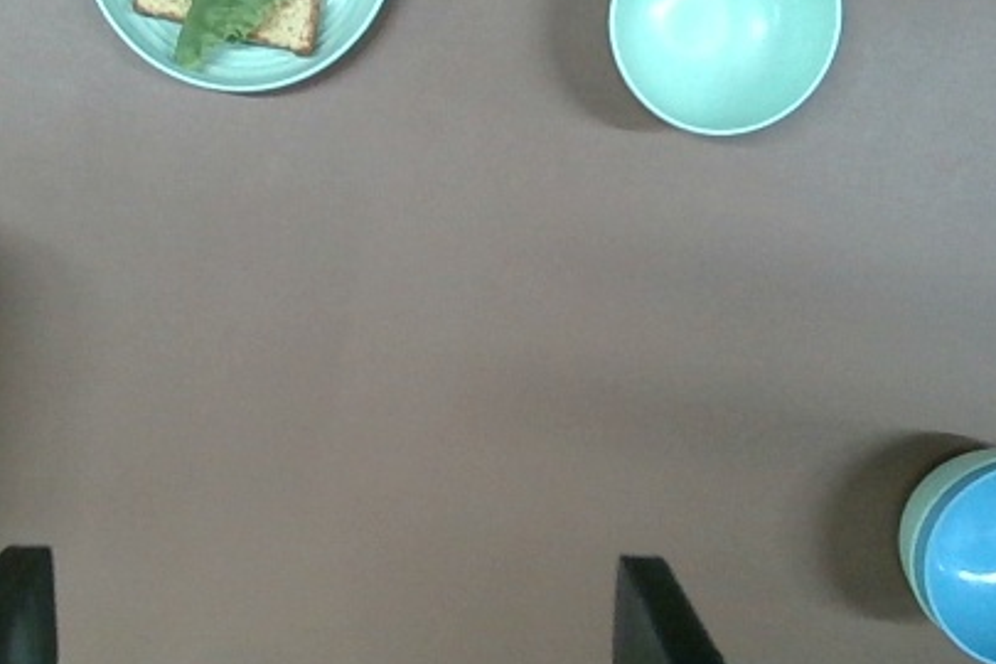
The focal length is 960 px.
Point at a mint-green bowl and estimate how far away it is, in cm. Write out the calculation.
Pixel: (724, 15)
Endpoints: (611, 17), (839, 17)
Size in pixels = 839 − 611 = 228 px
Real size ≈ 13.2 cm
Distance = focal length × real size ÷ size in pixels = 960 × 13.2 ÷ 228 = 55.6 cm
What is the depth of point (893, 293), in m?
0.628
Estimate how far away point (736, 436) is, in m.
0.645
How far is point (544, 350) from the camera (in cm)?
64.0
